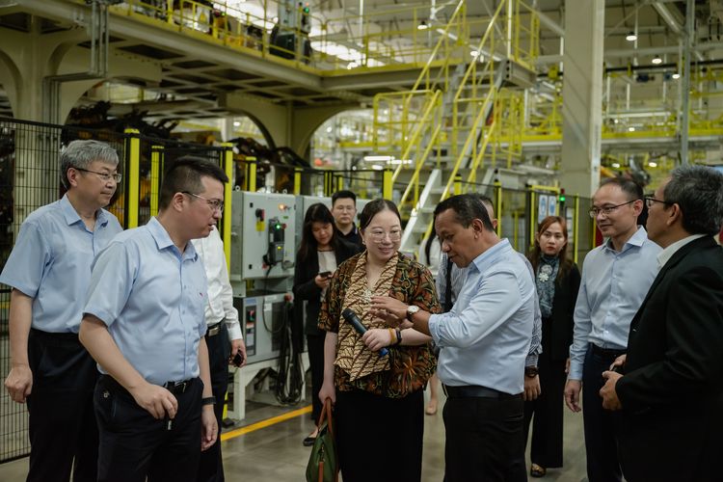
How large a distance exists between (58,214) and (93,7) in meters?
6.28

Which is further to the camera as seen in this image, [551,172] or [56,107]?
[551,172]

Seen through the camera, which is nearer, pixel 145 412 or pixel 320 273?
pixel 145 412

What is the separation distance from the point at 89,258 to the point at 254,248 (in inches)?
125

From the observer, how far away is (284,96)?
14.5 meters

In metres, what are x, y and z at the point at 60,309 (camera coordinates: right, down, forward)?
(-1.42, 0.32, 3.21)

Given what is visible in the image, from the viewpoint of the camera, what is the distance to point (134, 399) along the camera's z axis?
2.44 metres

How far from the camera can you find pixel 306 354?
701cm

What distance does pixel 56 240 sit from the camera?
10.6 feet

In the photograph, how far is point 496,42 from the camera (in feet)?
41.6

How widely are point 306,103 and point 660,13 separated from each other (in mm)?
8089

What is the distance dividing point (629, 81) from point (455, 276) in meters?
16.7

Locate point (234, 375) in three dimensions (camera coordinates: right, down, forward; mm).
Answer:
(-1157, 1227, 6230)

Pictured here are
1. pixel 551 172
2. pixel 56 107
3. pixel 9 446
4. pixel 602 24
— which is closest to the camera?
pixel 9 446

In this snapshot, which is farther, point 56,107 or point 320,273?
point 56,107

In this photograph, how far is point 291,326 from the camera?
668 centimetres

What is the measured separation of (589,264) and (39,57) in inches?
346

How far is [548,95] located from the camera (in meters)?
20.7

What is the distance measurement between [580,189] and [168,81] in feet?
26.8

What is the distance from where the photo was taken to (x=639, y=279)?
363 centimetres

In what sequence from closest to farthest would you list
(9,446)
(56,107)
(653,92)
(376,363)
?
(376,363)
(9,446)
(56,107)
(653,92)

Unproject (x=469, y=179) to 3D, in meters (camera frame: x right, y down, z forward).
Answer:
(1.63, -0.92, 10.25)

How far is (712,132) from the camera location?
16.4 m
